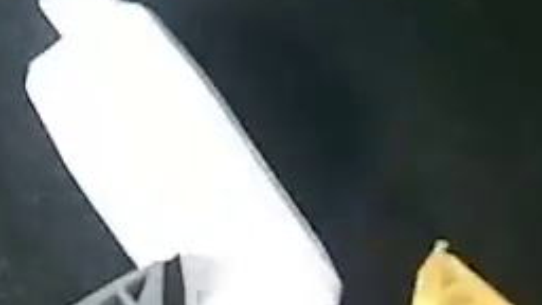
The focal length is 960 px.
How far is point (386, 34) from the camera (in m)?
0.145
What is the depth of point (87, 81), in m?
0.123
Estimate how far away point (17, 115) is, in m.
0.150
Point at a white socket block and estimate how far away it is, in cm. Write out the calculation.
Position in the image: (174, 178)
Endpoints: (98, 213), (235, 117)
Size in the image = sqrt((235 - 98)^2 + (213 - 117)^2) = 167 px
Actual size: about 2.3 cm
Distance from the camera = focal length * actual size / size in the image = 960 * 2.3 / 167 = 13.2 cm
